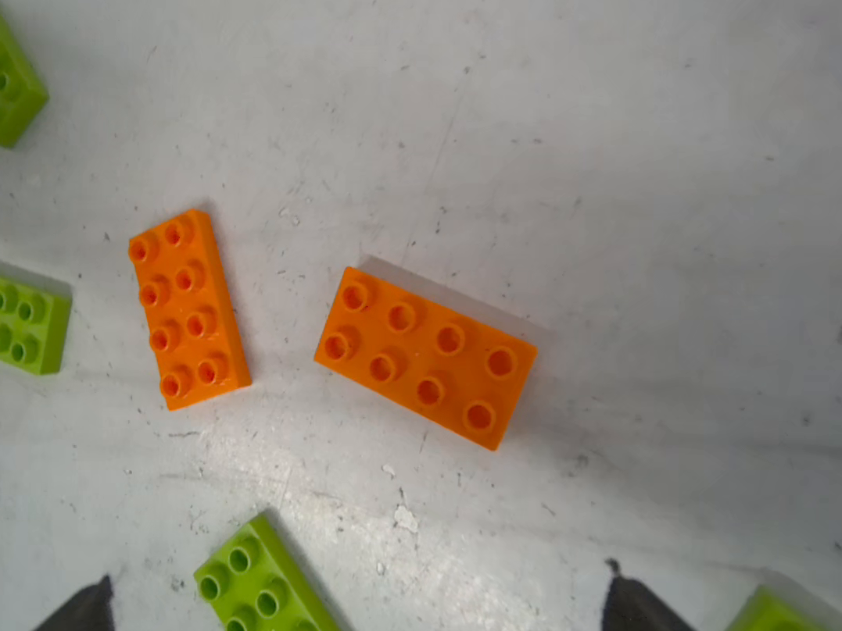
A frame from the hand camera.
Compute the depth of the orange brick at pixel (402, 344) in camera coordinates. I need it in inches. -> 6.5
